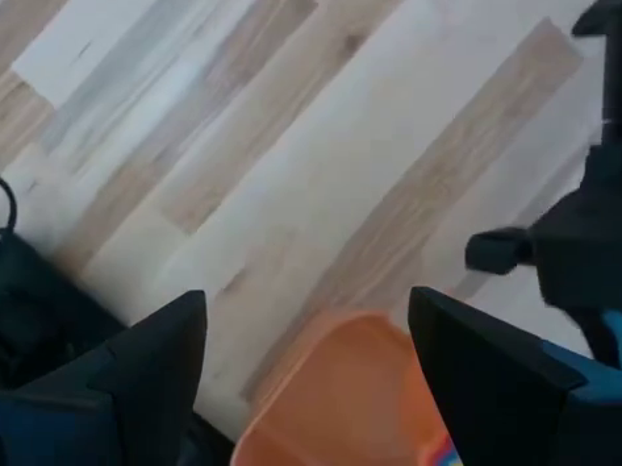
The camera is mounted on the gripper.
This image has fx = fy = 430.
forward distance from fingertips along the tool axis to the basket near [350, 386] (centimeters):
17.4
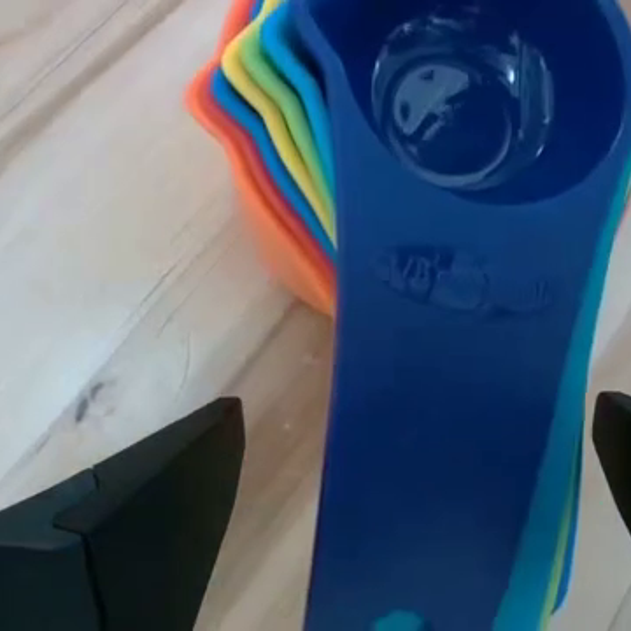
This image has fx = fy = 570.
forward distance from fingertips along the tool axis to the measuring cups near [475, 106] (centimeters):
0.9
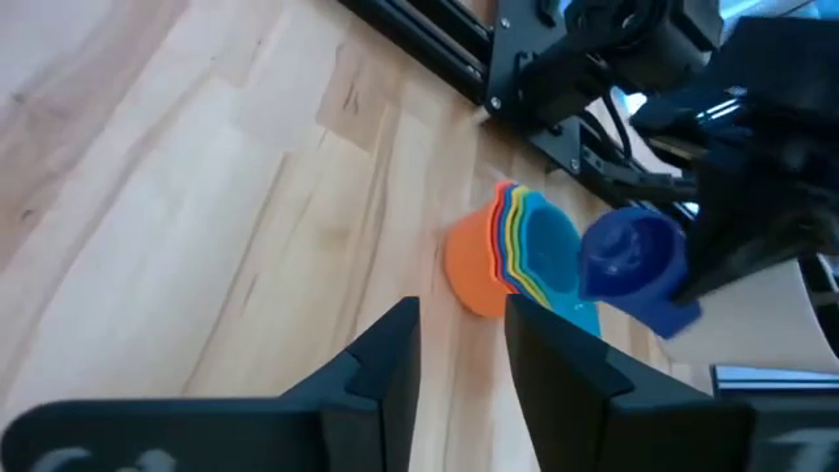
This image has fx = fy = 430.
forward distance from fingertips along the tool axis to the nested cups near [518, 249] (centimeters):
14.1
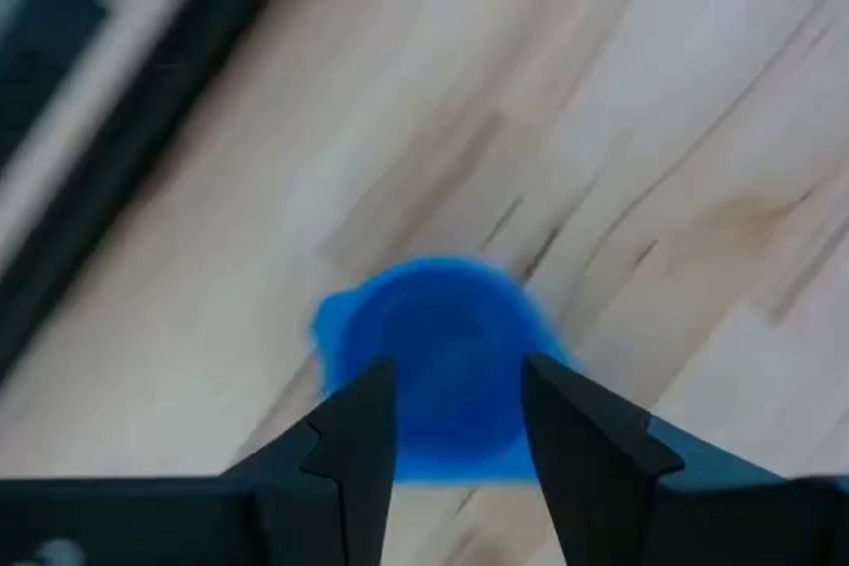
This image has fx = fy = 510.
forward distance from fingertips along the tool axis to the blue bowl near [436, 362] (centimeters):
6.0
